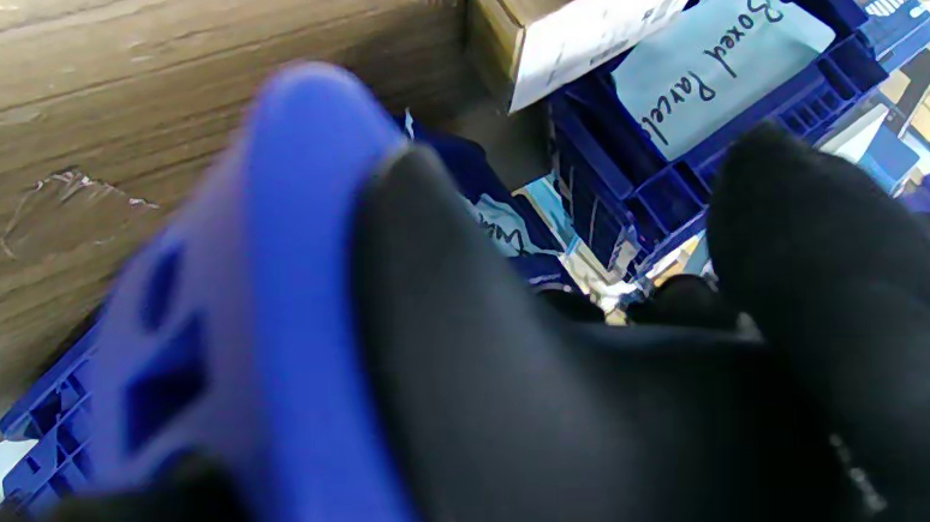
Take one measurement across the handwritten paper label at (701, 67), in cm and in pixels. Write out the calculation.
True size: about 12.8 cm
Edges: (636, 120), (784, 1)
Size in the image = sqrt((784 - 636)^2 + (120 - 1)^2) = 190 px
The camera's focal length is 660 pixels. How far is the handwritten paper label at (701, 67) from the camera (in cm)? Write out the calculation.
Distance = focal length * true size / size in the image = 660 * 12.8 / 190 = 44.5 cm
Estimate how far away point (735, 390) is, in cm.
9.1
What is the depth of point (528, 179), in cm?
67.9
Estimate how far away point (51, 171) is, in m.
0.25
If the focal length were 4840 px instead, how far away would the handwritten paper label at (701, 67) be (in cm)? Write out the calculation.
Distance = focal length * true size / size in the image = 4840 * 12.8 / 190 = 326.1 cm
